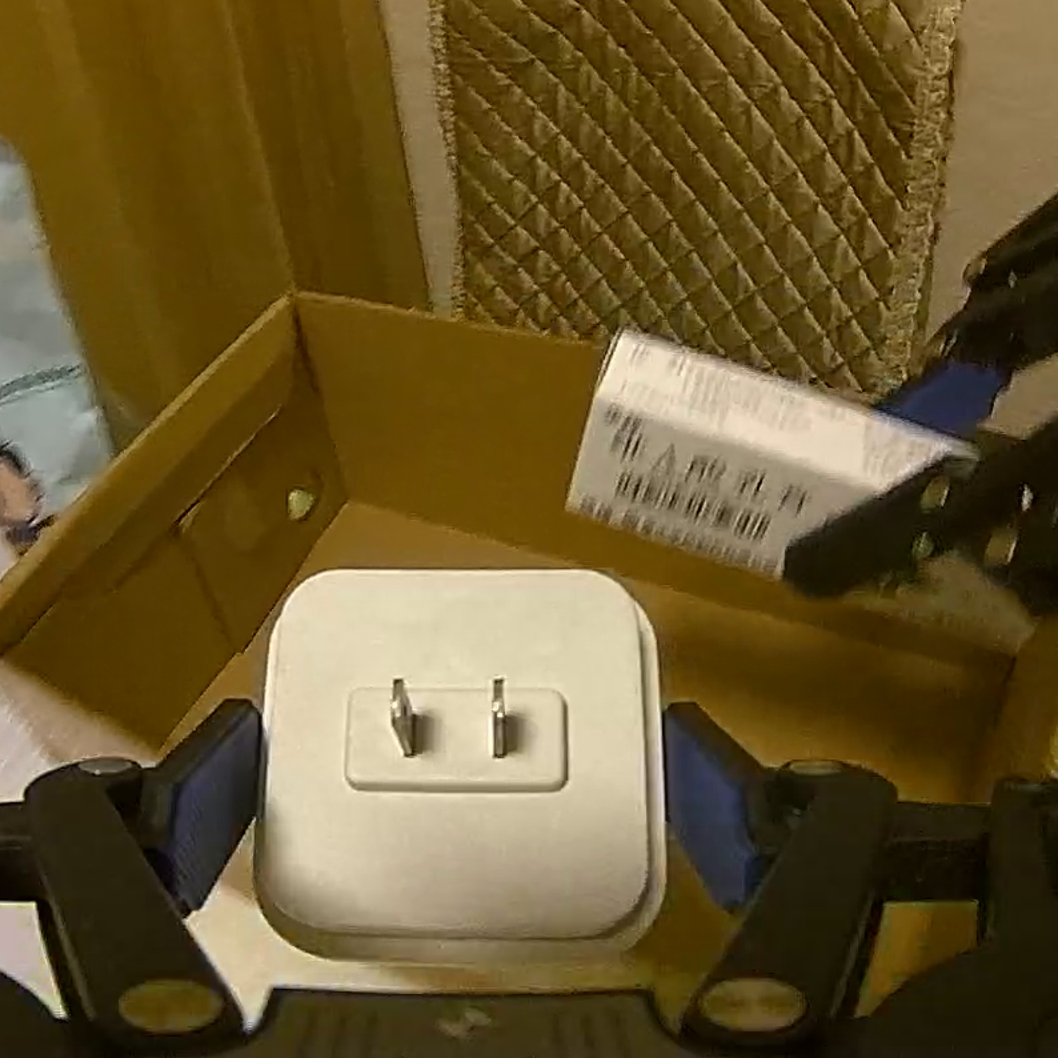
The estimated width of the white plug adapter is 2.2 inches.
